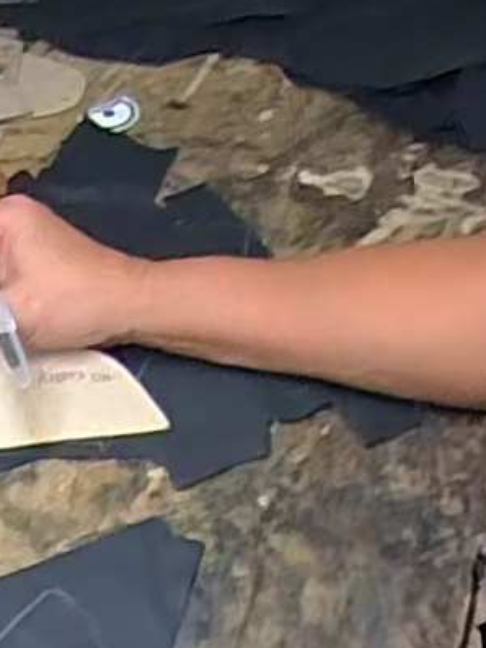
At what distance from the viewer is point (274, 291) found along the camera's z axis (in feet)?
1.53

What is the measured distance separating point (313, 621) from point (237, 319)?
136 mm

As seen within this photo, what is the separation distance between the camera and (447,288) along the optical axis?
450 mm

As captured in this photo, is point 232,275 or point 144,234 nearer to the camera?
point 232,275

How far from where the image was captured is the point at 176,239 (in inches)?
21.83

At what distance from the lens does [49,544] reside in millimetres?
425

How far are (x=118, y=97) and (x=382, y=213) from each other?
0.648 ft

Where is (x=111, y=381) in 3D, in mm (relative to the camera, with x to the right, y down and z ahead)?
(-63, 27, 474)

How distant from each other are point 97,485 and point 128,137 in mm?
261

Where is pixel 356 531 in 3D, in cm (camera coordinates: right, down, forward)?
(4.7, 8.7, 43.4)

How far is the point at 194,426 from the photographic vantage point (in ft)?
1.53

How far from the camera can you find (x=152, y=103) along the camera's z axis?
2.134 feet

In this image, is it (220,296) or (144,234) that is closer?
(220,296)

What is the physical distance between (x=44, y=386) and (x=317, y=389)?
12.8cm

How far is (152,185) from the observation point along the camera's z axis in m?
0.59

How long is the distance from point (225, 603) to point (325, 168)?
29.1 cm

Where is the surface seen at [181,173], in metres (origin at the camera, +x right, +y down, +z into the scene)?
(-0.037, -0.090, 0.602)

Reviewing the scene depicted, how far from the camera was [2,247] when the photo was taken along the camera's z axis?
464mm

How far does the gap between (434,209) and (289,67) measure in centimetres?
15.9

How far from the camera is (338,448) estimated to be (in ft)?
1.52
